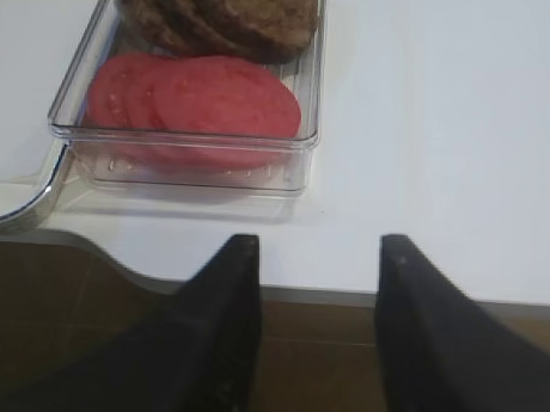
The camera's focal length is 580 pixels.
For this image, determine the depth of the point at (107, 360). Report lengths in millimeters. It's roughly 74 millimeters from the lens.
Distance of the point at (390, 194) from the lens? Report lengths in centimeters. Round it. 33 centimeters, roughly.
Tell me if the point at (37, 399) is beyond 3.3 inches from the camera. no
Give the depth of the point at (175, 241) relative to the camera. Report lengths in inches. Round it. It's about 12 inches away.
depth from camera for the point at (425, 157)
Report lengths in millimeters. That's 339 millimeters.
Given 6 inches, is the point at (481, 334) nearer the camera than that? yes
